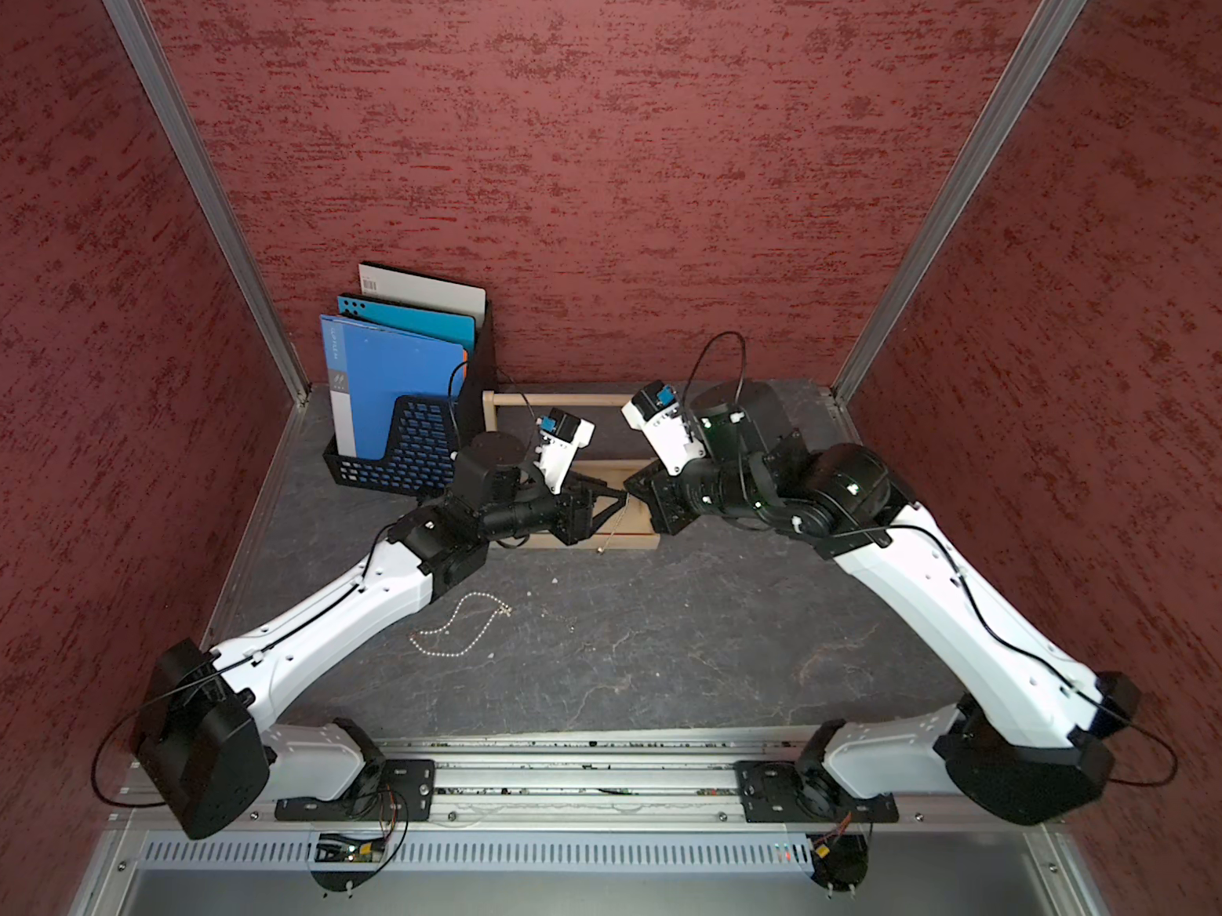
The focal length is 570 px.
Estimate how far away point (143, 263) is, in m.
0.788
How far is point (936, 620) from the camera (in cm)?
41.8
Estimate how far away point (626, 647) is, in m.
0.882
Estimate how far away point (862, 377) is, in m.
1.210
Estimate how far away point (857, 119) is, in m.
0.844
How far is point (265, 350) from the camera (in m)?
1.143
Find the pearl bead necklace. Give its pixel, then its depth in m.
(503, 609), 0.915 m
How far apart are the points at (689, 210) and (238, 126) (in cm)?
71.5
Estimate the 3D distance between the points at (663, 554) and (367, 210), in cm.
77.2
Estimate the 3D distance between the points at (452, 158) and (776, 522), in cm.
73.3
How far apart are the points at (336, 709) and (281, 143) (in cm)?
85.2
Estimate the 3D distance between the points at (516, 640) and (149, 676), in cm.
52.2
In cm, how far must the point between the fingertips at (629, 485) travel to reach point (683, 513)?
10.3
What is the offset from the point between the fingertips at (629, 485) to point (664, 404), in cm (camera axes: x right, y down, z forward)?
2.0, -8.9, -10.7
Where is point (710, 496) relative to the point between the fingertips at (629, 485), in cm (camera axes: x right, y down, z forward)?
5.6, 0.0, -13.5
